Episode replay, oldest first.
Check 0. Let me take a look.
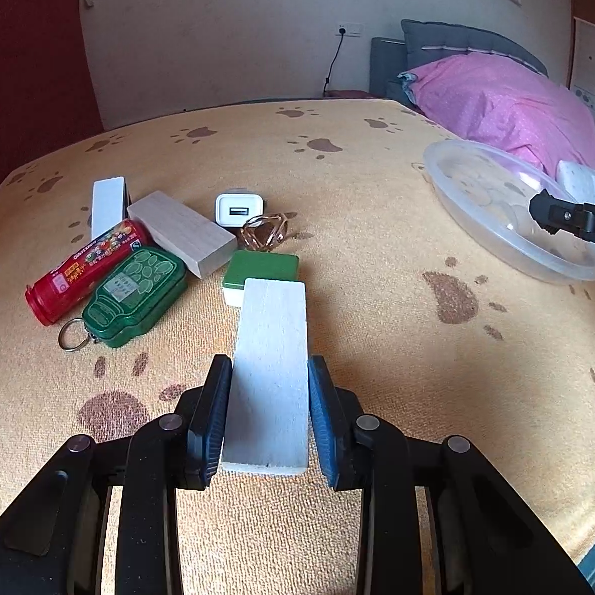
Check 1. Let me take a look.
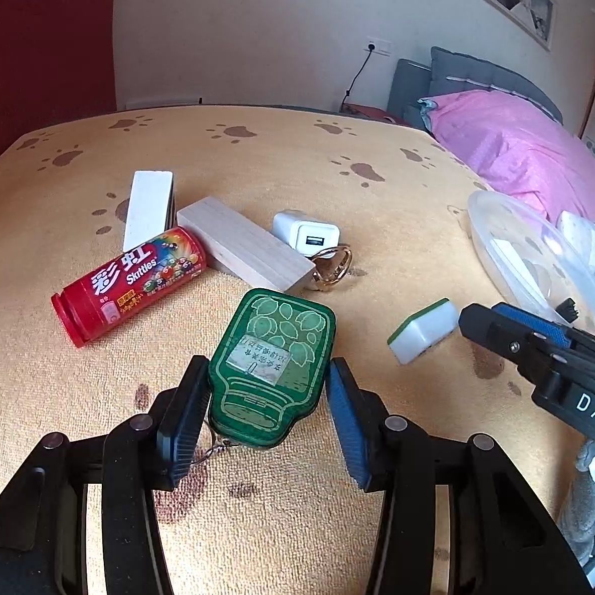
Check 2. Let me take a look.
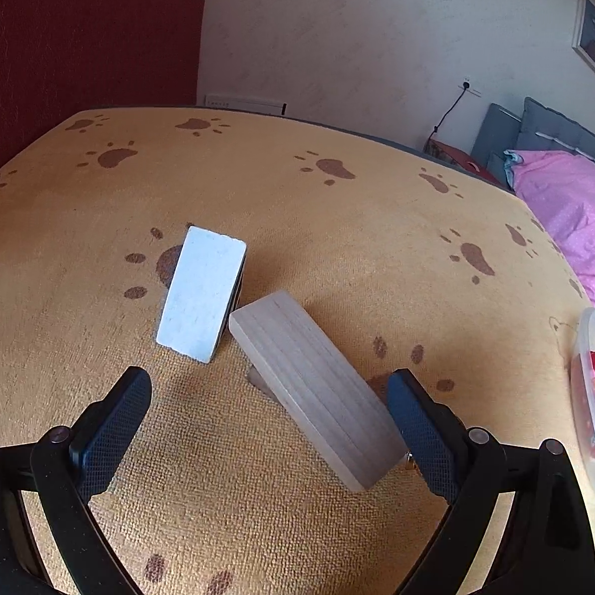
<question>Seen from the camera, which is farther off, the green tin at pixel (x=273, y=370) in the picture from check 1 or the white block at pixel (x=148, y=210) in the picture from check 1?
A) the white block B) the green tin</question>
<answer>A</answer>
